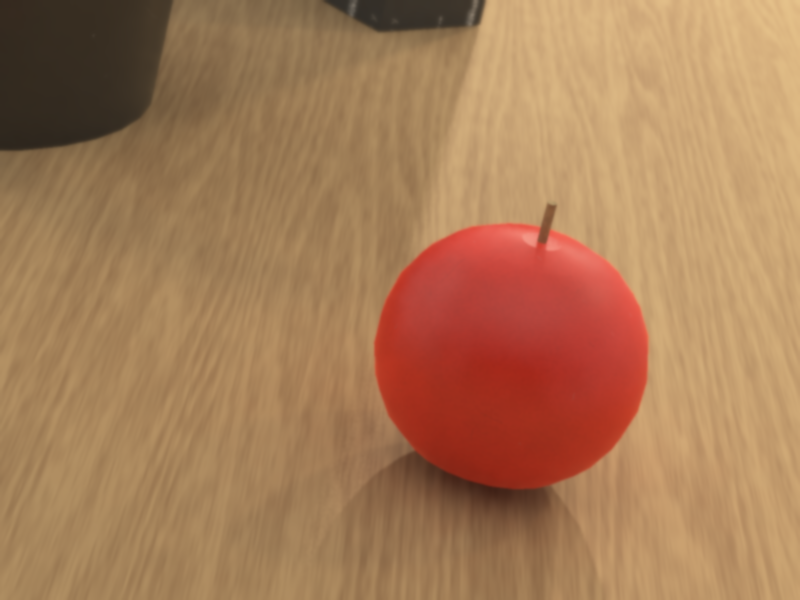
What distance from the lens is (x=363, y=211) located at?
0.68m

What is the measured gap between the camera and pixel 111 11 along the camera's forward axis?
26.08 inches

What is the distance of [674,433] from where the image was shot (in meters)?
0.59

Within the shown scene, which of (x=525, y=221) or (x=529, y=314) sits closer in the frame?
(x=529, y=314)

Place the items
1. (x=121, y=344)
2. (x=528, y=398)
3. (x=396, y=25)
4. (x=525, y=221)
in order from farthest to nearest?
(x=396, y=25)
(x=525, y=221)
(x=121, y=344)
(x=528, y=398)

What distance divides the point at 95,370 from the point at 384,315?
0.08m

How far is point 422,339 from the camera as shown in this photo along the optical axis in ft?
1.67

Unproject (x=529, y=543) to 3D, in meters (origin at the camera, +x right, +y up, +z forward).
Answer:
(0.030, -0.057, 0.517)

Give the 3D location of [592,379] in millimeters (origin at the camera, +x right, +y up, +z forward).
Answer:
(44, -18, 507)

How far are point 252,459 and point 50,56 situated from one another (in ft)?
0.60

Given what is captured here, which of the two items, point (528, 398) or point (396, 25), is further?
point (396, 25)

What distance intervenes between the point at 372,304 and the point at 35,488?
0.15 metres

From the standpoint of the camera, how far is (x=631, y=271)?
2.242 feet

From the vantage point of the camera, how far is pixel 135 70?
0.69m

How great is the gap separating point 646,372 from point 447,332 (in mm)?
53

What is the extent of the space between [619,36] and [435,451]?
0.43 m

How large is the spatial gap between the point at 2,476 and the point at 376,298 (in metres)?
0.16

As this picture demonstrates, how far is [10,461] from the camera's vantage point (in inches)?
19.62

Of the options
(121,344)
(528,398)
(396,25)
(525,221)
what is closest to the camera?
(528,398)

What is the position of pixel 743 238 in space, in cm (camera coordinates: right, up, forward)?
(11.4, 2.0, 73.1)

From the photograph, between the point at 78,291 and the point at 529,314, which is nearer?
the point at 529,314

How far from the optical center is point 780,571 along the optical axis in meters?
0.53

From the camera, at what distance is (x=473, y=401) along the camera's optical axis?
505 millimetres
